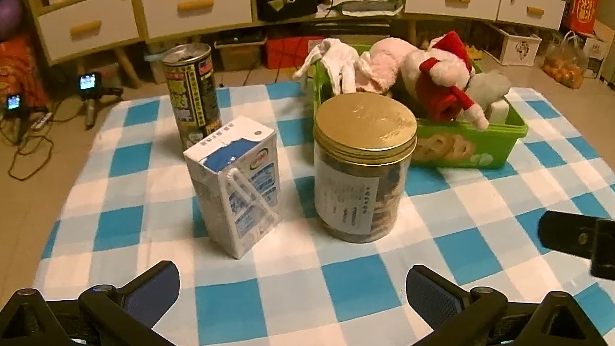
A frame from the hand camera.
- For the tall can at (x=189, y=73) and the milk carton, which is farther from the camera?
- the tall can
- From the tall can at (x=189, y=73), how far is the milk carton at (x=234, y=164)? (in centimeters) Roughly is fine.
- 14 cm
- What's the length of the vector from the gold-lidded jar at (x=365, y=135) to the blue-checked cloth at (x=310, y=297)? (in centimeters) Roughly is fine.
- 14 cm
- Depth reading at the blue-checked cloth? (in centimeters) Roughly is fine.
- 28 cm
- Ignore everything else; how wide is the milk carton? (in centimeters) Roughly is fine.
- 7 cm
